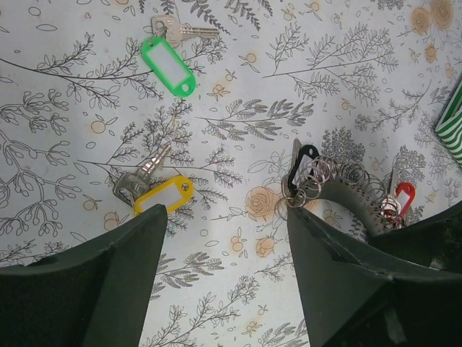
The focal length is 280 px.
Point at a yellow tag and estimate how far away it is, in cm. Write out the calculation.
Pixel: (174, 193)
Endpoints: (157, 187), (171, 211)
Apparent size = √((171 − 157)² + (211 − 187)²) = 28 px
True size ≈ 2.1 cm
Depth = focal length × true size / apparent size = 280 × 2.1 / 28 = 21.0 cm
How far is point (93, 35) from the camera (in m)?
0.192
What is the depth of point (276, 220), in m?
0.249
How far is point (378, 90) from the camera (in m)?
0.292
